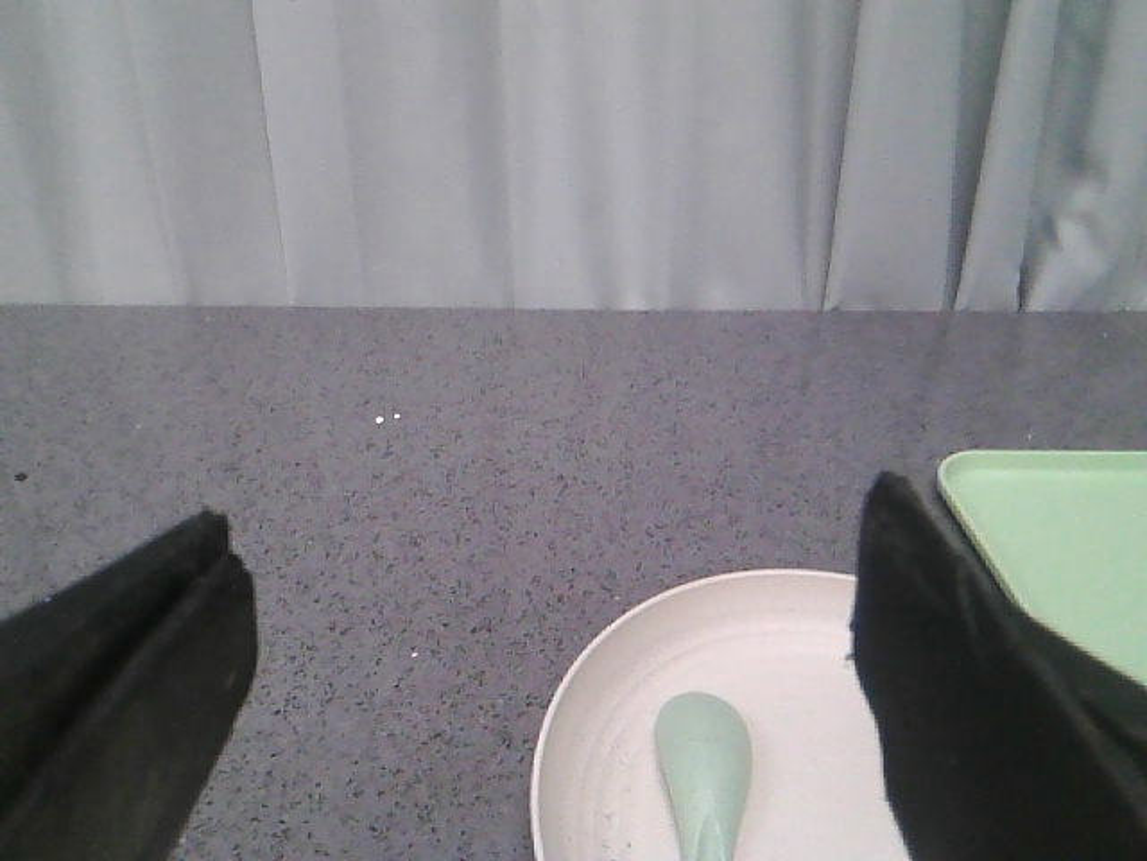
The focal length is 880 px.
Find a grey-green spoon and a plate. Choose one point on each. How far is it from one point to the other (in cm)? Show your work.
Grey-green spoon: pixel (699, 734), depth ≈ 33.5 cm
Plate: pixel (755, 637), depth ≈ 39.1 cm
Offset across the image ≈ 3.9 cm
Depth offset = 39.1 - 33.5 = 5.6 cm
Straight-line distance = √(offset across the image² + depth offset²) = √(3.9² + 5.6²) = 6.8 cm
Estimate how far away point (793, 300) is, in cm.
74.0
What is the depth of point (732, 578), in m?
0.395
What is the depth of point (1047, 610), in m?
0.418
